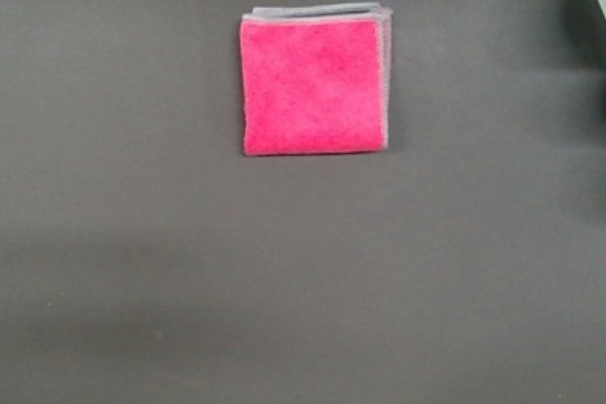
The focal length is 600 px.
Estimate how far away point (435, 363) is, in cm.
56.0
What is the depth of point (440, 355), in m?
0.558
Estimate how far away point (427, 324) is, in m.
0.552
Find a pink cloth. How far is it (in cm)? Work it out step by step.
Location: (316, 70)
Edges: (314, 8), (317, 153)
Apparent size = √((317 − 314)² + (153 − 8)²) = 145 px
Real size ≈ 12.0 cm
Distance = focal length × real size ÷ apparent size = 600 × 12.0 ÷ 145 = 49.7 cm
